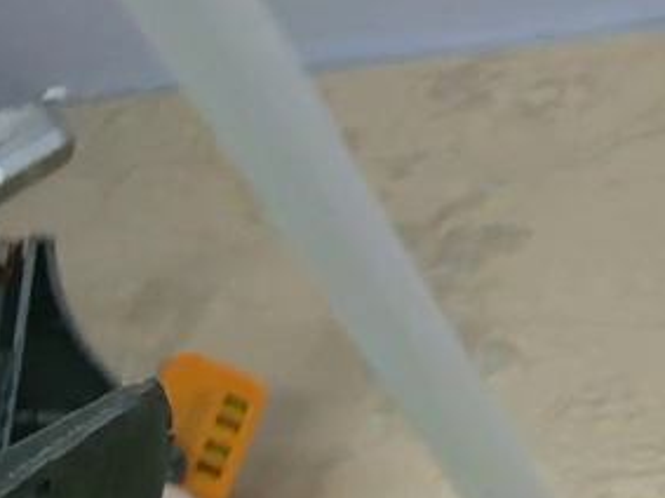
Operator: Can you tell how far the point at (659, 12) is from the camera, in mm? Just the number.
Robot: 677
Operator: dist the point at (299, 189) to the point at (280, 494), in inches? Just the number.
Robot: 12.6
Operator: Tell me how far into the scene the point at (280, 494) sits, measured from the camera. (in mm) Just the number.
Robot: 526
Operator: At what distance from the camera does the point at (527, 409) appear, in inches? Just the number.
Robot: 19.1
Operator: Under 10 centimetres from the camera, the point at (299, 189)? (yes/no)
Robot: No.
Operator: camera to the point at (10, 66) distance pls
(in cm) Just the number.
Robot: 103.4
